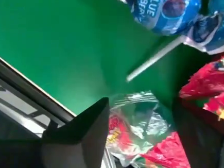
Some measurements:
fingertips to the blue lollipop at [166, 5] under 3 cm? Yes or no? no
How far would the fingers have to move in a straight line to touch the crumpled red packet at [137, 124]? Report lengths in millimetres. roughly 15 mm
